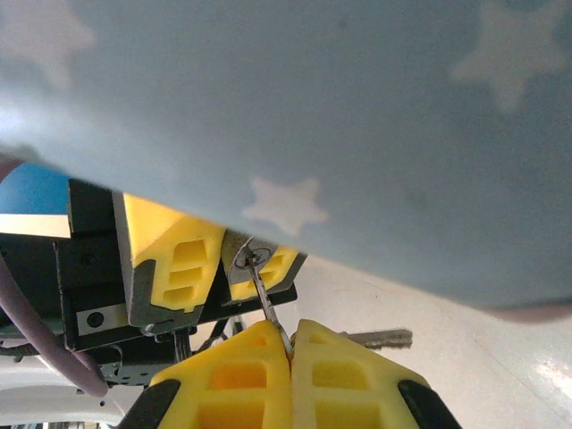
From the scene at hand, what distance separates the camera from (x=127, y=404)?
1.267ft

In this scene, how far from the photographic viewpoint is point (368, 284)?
0.20 meters

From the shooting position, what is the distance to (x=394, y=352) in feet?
0.56

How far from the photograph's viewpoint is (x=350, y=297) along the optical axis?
21.4 cm

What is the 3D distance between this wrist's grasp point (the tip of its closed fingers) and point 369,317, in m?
0.11

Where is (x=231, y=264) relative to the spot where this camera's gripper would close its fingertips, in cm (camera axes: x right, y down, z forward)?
(-1.7, -1.9, 1.0)

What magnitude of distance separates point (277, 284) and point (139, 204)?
0.06 metres

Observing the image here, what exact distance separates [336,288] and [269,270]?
12.2 cm

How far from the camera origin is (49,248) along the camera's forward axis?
0.677 feet

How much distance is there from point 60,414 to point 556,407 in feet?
1.37

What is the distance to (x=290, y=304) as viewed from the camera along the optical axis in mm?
325

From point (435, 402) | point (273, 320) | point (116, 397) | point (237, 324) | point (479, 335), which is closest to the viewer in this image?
point (435, 402)

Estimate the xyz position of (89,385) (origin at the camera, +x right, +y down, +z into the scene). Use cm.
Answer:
(-8.4, 7.4, 15.1)

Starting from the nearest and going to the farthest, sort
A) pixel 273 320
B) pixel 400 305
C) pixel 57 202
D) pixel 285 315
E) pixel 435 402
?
pixel 435 402 < pixel 273 320 < pixel 400 305 < pixel 285 315 < pixel 57 202

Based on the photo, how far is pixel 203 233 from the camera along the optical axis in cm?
9.5

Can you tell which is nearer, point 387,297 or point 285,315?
point 387,297

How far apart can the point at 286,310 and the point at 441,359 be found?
0.21 m

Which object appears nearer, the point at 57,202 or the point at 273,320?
the point at 273,320

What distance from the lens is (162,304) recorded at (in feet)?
0.37

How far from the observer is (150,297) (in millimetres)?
108

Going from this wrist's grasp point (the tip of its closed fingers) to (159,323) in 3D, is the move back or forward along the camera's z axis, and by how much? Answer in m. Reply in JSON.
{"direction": "forward", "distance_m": 0.030}

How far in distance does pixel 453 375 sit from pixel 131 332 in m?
0.13

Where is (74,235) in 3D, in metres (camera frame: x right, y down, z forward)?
(-0.084, 0.008, 0.140)

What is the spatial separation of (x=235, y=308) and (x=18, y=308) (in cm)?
7.9

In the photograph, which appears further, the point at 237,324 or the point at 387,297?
the point at 237,324

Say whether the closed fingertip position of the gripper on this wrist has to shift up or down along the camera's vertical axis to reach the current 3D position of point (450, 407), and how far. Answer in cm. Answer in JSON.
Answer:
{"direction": "down", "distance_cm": 4.1}

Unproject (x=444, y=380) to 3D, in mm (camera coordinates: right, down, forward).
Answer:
(64, 66, 138)
